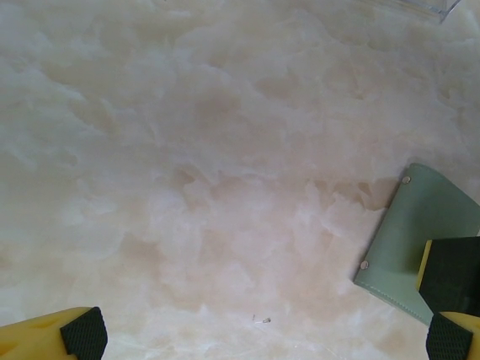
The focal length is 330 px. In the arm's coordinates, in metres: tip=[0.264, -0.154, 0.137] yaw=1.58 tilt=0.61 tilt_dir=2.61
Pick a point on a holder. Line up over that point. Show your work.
Holder: at (416, 244)
Where the gripper would land: (199, 270)
Error right in the picture ≈ 0.157 m
Error up in the picture ≈ 0.015 m
Picture right, in the arm's axes = (cos(yaw), sin(yaw)) = (cos(1.58), sin(1.58)) = (-0.009, 1.000)
Picture up, in the arm's axes = (-sin(yaw), cos(yaw)) = (-1.000, -0.009)
Move = error right × picture right + error up × picture up = 0.157 × (-0.009, 1.000) + 0.015 × (-1.000, -0.009) = (-0.016, 0.157) m
Goal = tip + move = (0.264, -0.154) + (-0.016, 0.157) = (0.248, 0.003) m
Length of the move = √((-0.016)² + 0.157²) = 0.158 m
Lined up already (within 0.02 m)? 0.158 ≥ 0.02, so no
